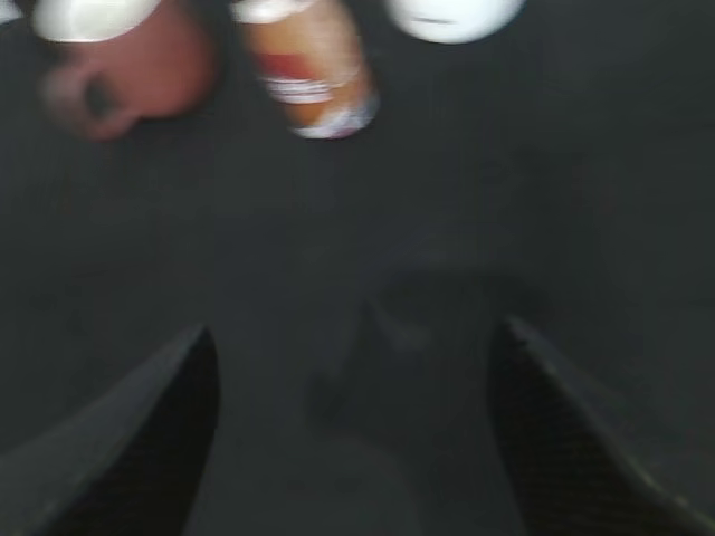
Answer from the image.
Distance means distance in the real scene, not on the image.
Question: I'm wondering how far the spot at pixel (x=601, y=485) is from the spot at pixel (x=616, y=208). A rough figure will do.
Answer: 212 millimeters

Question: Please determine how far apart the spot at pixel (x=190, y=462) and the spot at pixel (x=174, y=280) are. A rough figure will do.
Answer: 230 millimeters

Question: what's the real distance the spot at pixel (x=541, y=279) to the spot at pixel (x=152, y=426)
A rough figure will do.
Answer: 208 millimeters

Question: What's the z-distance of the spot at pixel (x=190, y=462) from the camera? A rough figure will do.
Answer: 94 millimeters

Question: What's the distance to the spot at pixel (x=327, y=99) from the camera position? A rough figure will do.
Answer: 296 millimeters

